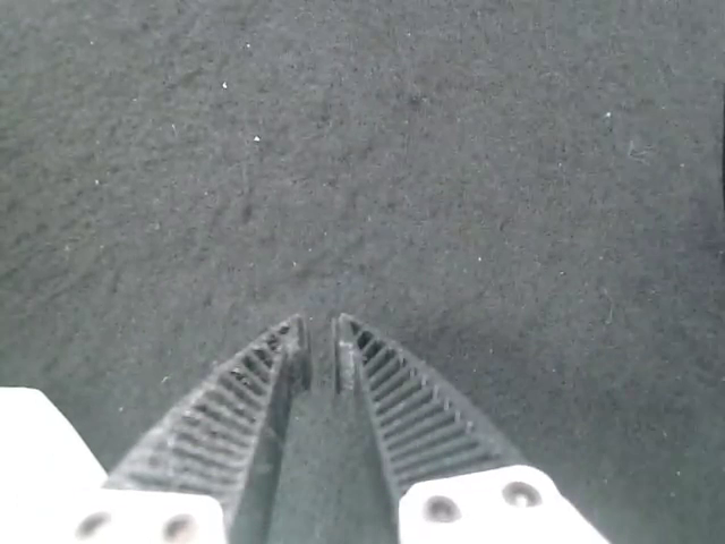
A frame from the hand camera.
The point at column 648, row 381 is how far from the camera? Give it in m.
Estimated at 0.159 meters.
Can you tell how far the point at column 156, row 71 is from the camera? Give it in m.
0.183 meters or so.
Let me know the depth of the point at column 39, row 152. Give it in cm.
About 17.6 centimeters from the camera.
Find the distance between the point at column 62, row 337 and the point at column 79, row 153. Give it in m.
About 0.062 meters, straight-line.
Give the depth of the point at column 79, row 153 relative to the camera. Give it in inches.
Maybe 6.9 inches.
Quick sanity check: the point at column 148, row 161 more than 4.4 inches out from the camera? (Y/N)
Y
